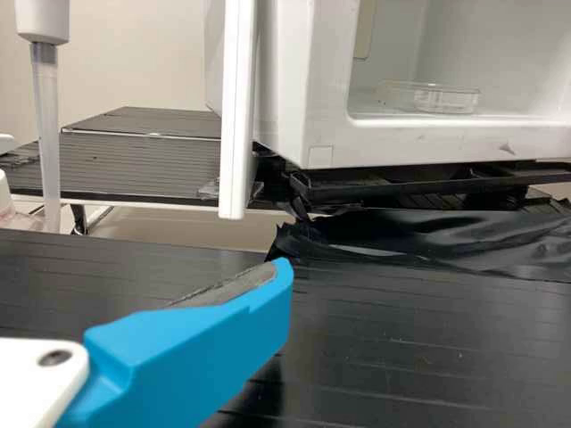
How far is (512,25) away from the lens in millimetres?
427

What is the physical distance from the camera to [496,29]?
0.444 metres

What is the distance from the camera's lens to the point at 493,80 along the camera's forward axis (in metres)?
0.449

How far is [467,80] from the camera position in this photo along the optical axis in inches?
18.94

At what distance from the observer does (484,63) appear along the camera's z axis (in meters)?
0.460

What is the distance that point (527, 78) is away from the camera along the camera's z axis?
1.360 ft

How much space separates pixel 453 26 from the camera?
499mm
